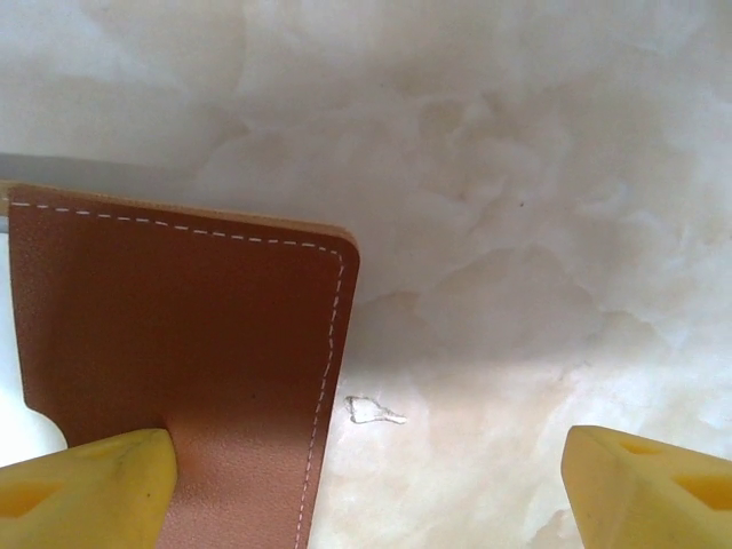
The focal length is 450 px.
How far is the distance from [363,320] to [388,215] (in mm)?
24

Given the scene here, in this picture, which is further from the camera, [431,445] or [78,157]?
[431,445]

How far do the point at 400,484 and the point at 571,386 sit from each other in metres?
0.05

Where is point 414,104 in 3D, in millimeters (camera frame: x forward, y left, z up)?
(88, -9, 34)

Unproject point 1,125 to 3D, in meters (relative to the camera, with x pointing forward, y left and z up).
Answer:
(0.073, 0.060, 0.025)

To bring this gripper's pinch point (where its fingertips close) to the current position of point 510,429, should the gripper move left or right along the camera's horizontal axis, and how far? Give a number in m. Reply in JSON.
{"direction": "right", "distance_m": 0.038}

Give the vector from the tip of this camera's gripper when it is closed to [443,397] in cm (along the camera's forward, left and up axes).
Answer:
(1.8, -1.8, 0.6)

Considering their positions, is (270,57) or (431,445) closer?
(270,57)

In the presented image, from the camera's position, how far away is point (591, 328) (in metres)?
0.12

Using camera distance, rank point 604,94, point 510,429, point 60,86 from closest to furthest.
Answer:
point 60,86 → point 604,94 → point 510,429

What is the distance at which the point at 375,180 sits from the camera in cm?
9.0

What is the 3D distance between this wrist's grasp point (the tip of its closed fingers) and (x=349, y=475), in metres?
0.02

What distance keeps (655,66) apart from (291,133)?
0.08 m

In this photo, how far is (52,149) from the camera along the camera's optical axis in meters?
0.08

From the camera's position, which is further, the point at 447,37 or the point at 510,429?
the point at 510,429

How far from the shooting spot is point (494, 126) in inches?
3.65

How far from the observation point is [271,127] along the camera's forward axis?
0.08 metres

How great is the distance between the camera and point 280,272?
8.4 cm

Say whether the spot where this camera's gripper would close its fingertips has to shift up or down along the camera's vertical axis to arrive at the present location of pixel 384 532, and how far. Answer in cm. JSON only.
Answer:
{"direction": "down", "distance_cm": 3.3}

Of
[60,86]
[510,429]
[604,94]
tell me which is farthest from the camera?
[510,429]

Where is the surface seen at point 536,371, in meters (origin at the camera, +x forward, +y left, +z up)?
(0.115, -0.044, -0.024)

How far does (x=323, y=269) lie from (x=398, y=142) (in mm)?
29

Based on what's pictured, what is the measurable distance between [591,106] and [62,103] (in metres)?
0.10

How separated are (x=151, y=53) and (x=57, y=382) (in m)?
0.06

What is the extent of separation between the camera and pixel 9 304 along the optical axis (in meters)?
0.08

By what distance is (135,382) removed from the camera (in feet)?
0.29

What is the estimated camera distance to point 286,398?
9.3cm
